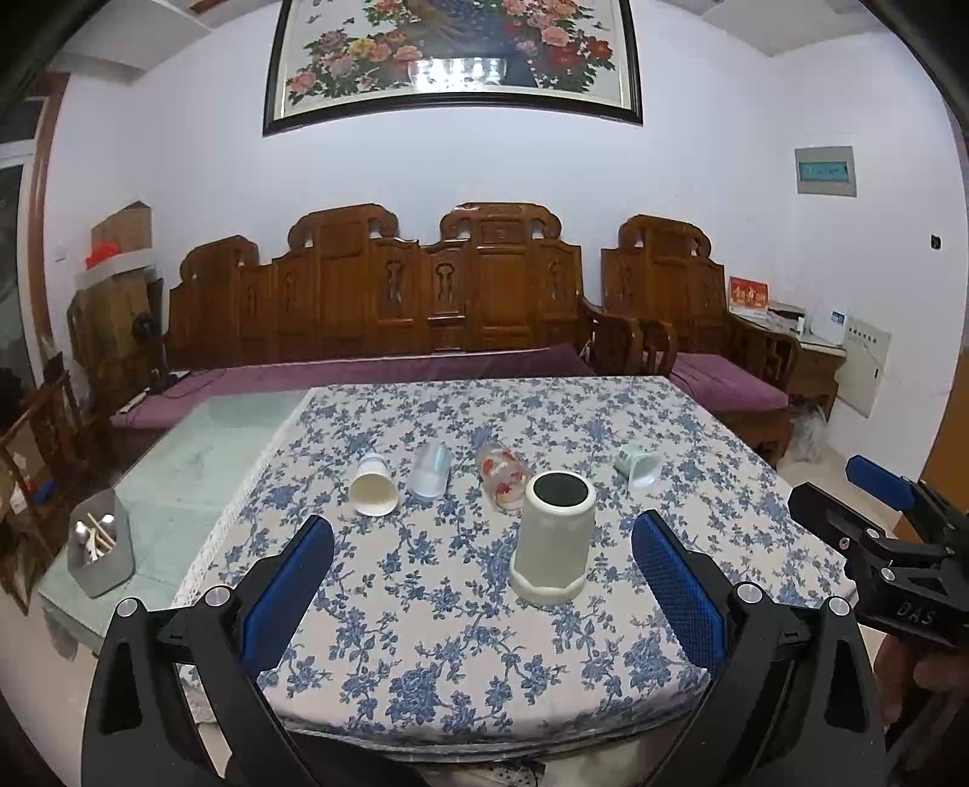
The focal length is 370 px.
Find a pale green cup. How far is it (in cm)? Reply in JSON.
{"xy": [639, 467], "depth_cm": 53.9}
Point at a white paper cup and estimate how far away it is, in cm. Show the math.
Location: (373, 487)
Edges: (353, 477), (399, 498)
Size in pixels = sqrt((399 - 353)**2 + (498 - 477)**2) = 51 px
Actual size ~ 7.0 cm
Distance = focal length * actual size / size in pixels = 370 * 7.0 / 51 = 50.8 cm
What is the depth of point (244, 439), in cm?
68.4
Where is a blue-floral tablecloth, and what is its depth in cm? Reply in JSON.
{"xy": [436, 654], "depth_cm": 31.1}
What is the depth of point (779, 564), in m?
0.363
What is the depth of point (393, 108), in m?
1.216
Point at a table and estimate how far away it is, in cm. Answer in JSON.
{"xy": [182, 459], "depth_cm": 60.5}
